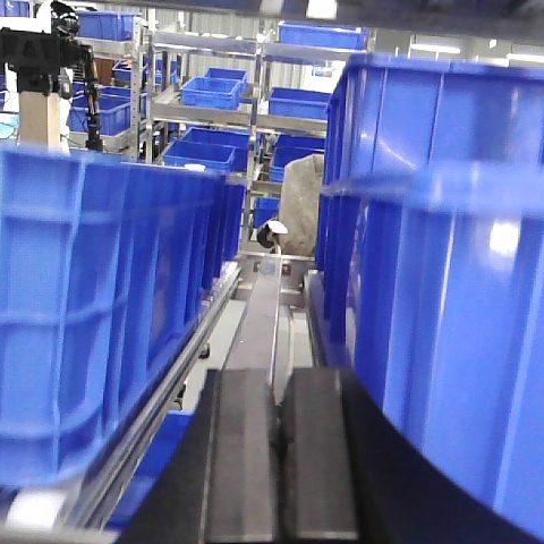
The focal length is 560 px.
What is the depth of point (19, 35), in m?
1.426
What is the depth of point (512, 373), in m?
0.212
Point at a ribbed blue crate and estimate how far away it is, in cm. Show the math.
Position in the image: (60, 306)
Opposite edges: (44, 485), (79, 151)
Size in pixels = √((79 − 44)² + (485 − 151)²) = 336 px
Real size ≈ 16.1 cm
Distance = focal length × real size / size in pixels = 560 × 16.1 / 336 = 26.8 cm
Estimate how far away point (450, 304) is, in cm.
21.2
